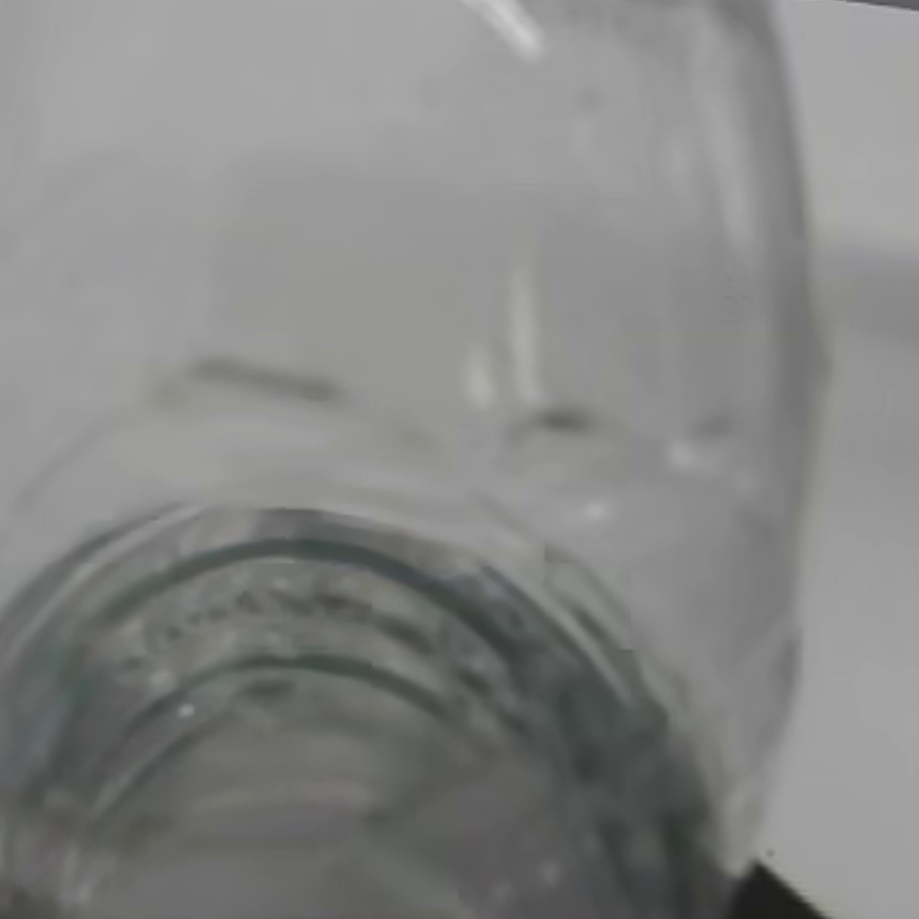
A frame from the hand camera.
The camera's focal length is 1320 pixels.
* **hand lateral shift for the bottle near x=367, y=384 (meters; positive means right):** 0.013
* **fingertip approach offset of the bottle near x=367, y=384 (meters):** 0.185
